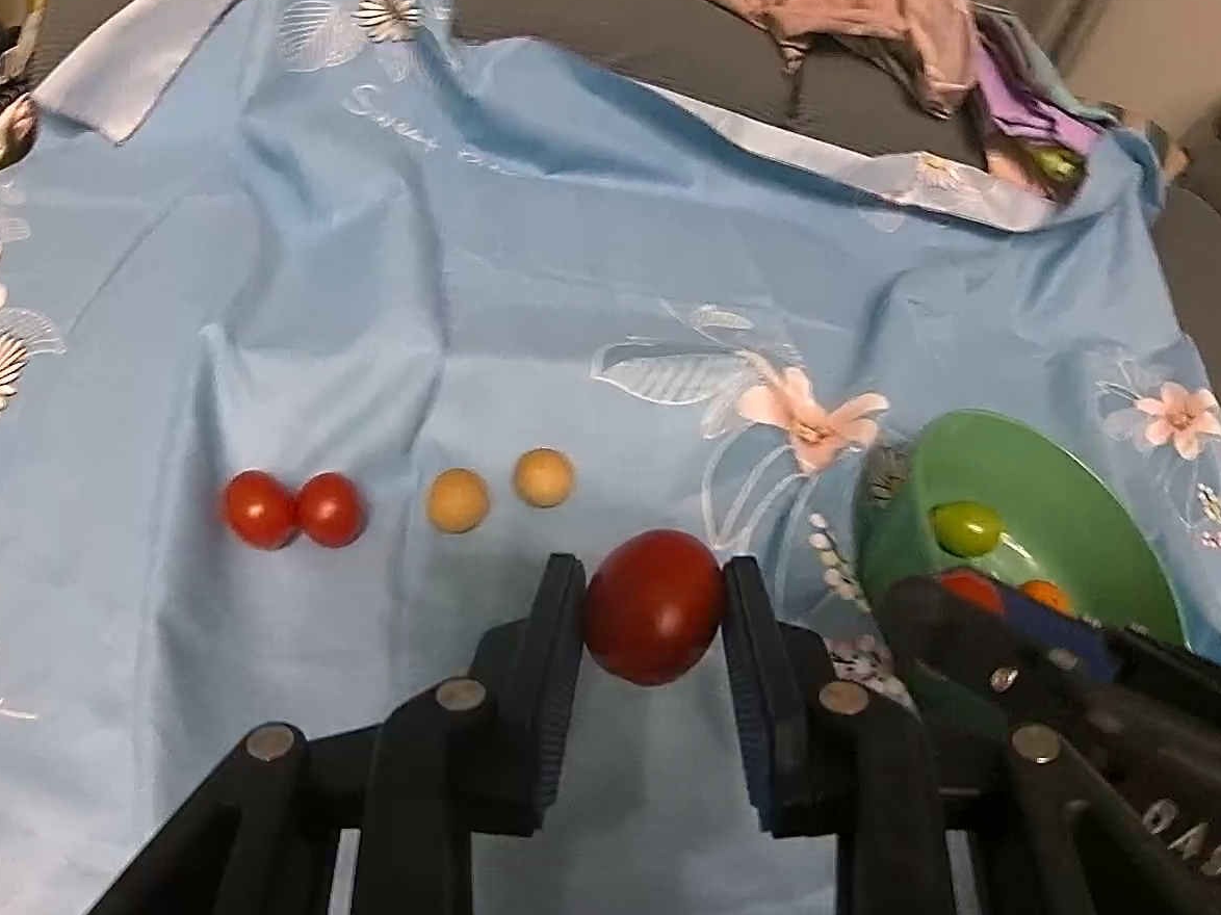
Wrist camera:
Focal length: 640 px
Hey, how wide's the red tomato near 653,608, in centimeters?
2.5cm
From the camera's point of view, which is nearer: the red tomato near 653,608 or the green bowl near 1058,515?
The red tomato
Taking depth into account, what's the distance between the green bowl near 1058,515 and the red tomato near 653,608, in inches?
13.7in
